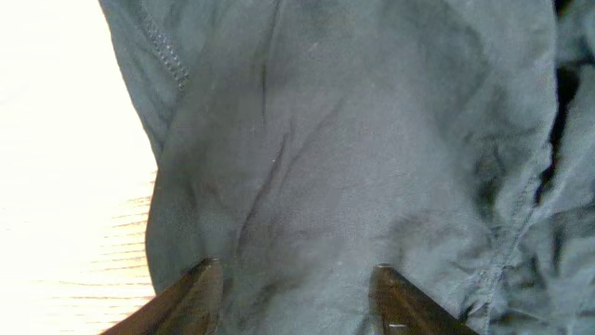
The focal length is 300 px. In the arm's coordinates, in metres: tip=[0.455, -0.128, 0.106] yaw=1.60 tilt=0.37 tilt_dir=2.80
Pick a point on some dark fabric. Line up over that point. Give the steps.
Dark fabric: pixel (368, 142)
Where the gripper would land: (275, 206)
Offset right in the image ~ 0.058 m
Offset up in the image ~ 0.039 m
Image right, in the arm's axes = (cos(yaw), sin(yaw)) = (cos(1.60), sin(1.60)) = (-0.029, 1.000)
Image up, in the arm's axes = (-sin(yaw), cos(yaw)) = (-1.000, -0.029)
Move = offset right * image right + offset up * image up = 0.058 * (-0.029, 1.000) + 0.039 * (-1.000, -0.029) = (-0.041, 0.057) m
Goal = tip + move = (0.455, -0.128) + (-0.041, 0.057) = (0.414, -0.071) m
Distance to move = sqrt((-0.041)**2 + 0.057**2) = 0.070 m
Lined up before the move (within 0.02 m)? 0.070 >= 0.02, so no
